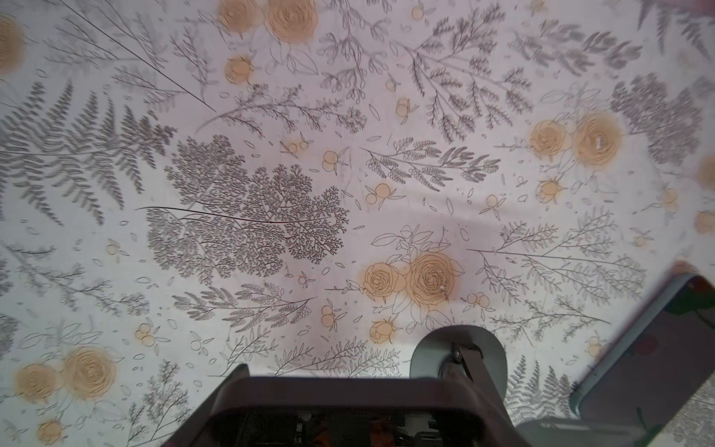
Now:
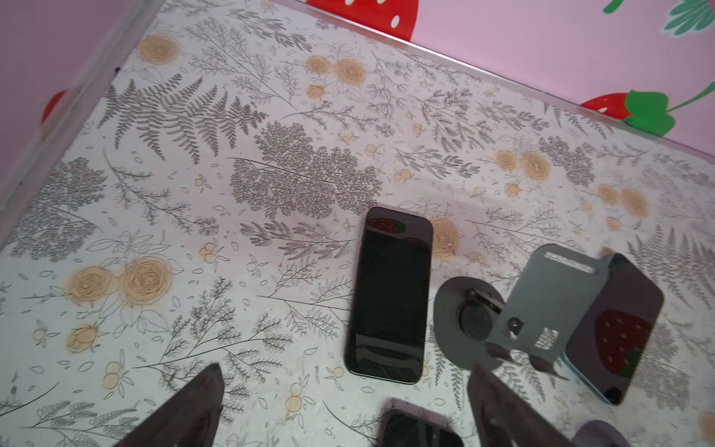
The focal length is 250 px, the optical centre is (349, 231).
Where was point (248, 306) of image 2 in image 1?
[201, 387]
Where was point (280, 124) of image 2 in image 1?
[195, 142]
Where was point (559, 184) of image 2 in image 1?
[630, 168]
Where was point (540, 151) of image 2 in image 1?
[612, 111]
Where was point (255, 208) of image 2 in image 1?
[185, 273]
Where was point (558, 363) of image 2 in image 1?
[564, 413]
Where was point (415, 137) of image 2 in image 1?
[398, 124]
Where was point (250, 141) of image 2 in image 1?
[160, 178]
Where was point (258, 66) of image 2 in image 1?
[145, 40]
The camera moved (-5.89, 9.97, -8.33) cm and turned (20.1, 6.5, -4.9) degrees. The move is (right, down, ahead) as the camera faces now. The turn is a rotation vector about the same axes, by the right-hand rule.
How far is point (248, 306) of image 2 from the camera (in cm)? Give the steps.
Match in image 1: (201, 387)
Lens distortion: small, but non-square pixels can throw off triangulation
Estimated depth ≈ 21.4 cm
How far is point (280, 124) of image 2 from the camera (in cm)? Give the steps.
Match in image 1: (195, 142)
Lens distortion: small
Corrected for the turn = (195, 142) rotated by (-20.1, -6.5, 4.9) degrees = (170, 216)
Shift in x = 170 − 280 = -110 px
Pixels from centre = 170 − 349 = -179 px
Depth = (focal length × move right − pixels from centre × move ahead) / shift = (250 × (-5.89) − (-179) × (-8.33)) / (-110) = (-1472.5 − 1491.07) / (-110) = -2963.57 / (-110) = 26.9 cm
